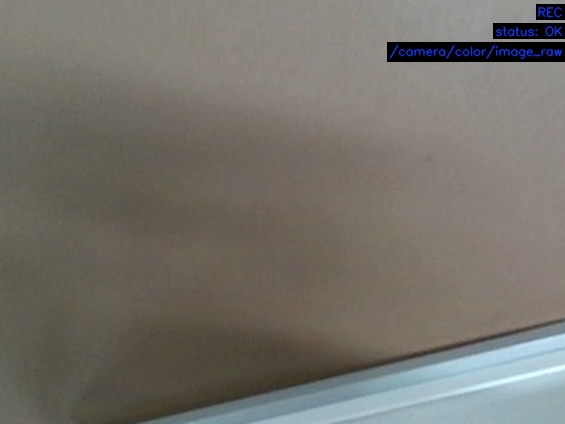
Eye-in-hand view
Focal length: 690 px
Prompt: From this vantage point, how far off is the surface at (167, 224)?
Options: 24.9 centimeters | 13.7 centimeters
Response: 24.9 centimeters

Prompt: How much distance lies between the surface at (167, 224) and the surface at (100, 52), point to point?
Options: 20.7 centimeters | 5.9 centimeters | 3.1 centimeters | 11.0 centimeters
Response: 5.9 centimeters

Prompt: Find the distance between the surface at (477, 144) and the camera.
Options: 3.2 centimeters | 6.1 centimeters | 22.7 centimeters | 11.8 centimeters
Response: 22.7 centimeters

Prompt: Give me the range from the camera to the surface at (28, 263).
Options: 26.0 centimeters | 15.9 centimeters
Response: 26.0 centimeters

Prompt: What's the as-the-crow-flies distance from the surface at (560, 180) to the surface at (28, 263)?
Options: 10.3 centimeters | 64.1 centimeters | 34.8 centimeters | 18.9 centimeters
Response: 18.9 centimeters

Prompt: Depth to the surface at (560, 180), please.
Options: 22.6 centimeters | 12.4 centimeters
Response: 22.6 centimeters

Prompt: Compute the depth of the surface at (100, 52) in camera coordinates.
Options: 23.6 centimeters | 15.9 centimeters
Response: 23.6 centimeters

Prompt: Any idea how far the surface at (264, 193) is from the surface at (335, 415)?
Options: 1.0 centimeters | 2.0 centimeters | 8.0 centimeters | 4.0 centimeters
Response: 8.0 centimeters

